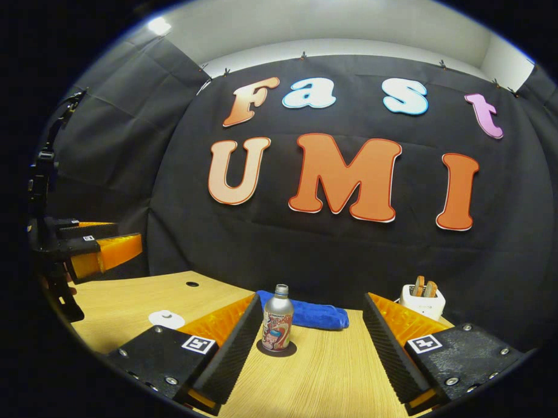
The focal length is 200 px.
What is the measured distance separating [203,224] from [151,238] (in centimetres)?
33.5

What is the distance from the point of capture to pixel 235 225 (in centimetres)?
70.9

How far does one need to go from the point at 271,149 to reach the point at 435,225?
25.29 inches

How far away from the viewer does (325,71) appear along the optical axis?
2.356 feet

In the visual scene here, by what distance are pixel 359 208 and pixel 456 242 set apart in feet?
1.186

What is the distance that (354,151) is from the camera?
58.2 centimetres

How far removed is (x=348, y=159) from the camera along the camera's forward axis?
584mm

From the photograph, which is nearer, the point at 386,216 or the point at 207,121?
the point at 386,216

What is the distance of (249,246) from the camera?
0.685 meters

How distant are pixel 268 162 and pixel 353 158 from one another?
0.302 m

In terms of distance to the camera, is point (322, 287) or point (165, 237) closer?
point (322, 287)

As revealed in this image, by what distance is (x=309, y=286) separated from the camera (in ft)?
1.966

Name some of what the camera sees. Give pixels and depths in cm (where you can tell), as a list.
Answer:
- metal water bottle [277,320]
- teacup [166,319]
- dark round coaster [289,350]: 31.8 cm
- folded blue cloth [309,316]: 45.5 cm

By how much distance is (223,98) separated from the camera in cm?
89.7

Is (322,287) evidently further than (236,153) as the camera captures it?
No

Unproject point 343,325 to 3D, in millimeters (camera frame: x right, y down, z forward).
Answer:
(162, 362, 421)

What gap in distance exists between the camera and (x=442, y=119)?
1.551ft

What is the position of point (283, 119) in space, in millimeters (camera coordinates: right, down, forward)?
(4, -412, 716)
